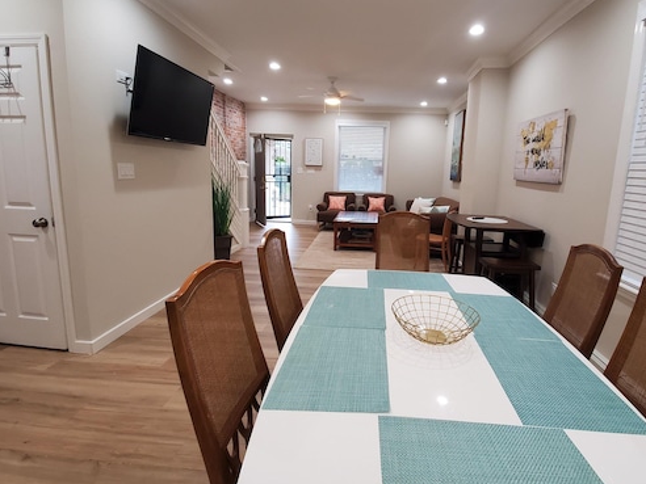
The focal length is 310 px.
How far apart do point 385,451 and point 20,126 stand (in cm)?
279

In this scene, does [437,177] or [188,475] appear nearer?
[188,475]

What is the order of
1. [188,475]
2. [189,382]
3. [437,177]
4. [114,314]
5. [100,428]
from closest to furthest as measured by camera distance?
[189,382] → [188,475] → [100,428] → [114,314] → [437,177]

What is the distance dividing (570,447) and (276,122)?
724 cm

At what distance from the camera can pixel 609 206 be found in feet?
6.12

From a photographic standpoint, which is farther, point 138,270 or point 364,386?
point 138,270

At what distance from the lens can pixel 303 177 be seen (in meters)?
7.14

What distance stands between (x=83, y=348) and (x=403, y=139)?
6240 millimetres

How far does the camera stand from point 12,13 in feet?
6.70

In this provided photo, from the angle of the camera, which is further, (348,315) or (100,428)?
(100,428)

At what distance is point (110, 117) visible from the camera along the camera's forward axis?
2.33 m

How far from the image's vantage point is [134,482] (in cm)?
147

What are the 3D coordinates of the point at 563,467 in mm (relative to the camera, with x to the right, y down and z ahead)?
(465, 429, 583)

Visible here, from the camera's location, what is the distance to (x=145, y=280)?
281 cm

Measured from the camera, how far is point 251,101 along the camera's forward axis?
265 inches

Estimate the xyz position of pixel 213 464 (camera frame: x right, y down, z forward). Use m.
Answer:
(-0.24, 0.51, 0.79)

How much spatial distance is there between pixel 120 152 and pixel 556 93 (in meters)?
3.58

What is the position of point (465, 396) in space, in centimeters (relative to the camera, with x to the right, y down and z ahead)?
(37, 39, 78)

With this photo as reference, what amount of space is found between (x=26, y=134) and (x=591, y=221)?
3.84 metres

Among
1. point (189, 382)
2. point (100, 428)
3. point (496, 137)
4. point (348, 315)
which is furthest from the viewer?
point (496, 137)

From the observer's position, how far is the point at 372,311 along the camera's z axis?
1251mm

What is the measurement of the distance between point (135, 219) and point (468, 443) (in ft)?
8.98

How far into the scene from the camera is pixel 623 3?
68.8 inches
